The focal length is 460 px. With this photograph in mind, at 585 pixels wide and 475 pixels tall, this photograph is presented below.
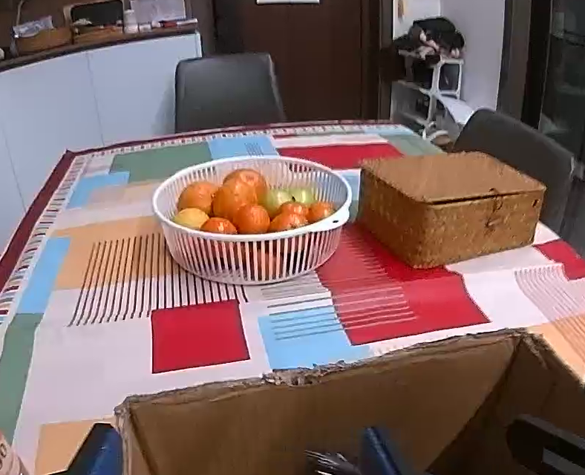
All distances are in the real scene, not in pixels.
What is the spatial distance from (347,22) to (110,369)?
7.658 ft

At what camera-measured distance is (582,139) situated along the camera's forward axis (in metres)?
1.513

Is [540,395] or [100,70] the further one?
[100,70]

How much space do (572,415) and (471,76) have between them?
2.135 meters

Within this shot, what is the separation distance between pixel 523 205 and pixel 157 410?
22.62 inches

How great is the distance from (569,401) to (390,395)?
0.104 m

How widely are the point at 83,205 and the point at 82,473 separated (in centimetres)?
75.0

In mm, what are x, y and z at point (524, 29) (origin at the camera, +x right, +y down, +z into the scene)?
(989, -915, 1618)

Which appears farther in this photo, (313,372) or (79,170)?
(79,170)

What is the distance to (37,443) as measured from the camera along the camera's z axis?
0.321 meters

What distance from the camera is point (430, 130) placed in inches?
82.17

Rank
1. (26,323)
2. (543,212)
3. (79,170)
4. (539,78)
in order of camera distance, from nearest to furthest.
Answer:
(26,323)
(543,212)
(79,170)
(539,78)

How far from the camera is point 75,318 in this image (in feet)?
1.541

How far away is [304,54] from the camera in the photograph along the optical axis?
7.607 ft

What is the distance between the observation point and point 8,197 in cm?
164.5

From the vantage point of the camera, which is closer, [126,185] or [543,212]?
[543,212]

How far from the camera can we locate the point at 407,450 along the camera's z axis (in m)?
0.264

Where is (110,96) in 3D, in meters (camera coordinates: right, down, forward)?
(-0.734, -0.615, 1.740)

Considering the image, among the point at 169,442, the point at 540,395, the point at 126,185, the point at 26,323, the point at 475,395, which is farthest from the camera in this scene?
the point at 126,185

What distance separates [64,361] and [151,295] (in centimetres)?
13.4

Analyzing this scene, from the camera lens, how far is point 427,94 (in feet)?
6.732

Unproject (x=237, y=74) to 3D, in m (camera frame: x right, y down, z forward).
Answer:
(-0.191, -0.613, 1.622)

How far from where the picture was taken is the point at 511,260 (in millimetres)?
590
